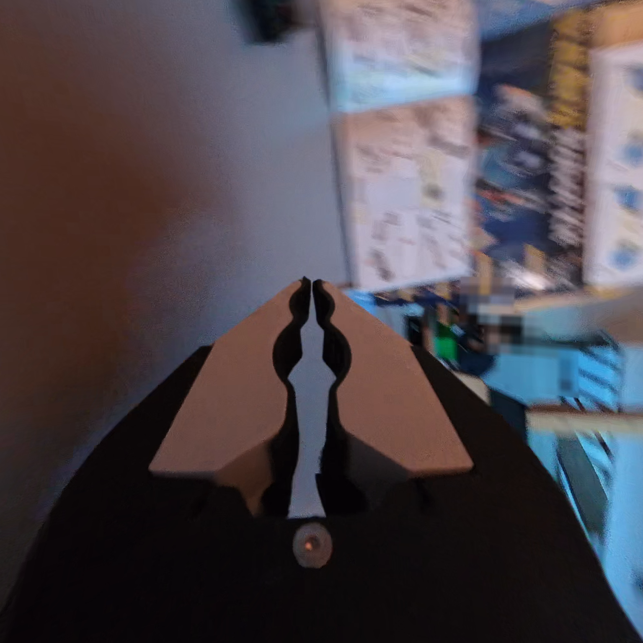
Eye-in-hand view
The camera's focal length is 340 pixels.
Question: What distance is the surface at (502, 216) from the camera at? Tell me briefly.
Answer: The surface at (502, 216) has a depth from the camera of 34.4 cm.

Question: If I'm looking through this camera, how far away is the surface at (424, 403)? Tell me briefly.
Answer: Looking through the camera, the surface at (424, 403) is about 7.9 cm away.

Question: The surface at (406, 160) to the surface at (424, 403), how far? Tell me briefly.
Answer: Measured point to point, the surface at (406, 160) and the surface at (424, 403) are 31.4 cm apart.

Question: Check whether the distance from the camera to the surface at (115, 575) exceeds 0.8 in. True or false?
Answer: true

